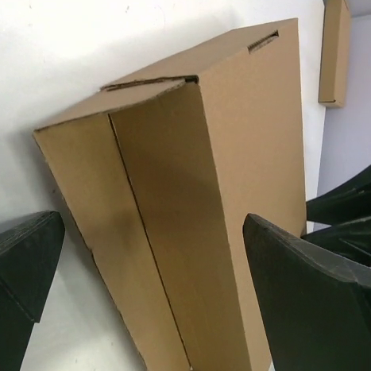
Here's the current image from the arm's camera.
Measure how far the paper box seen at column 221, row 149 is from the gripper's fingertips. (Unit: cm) 4.8 cm
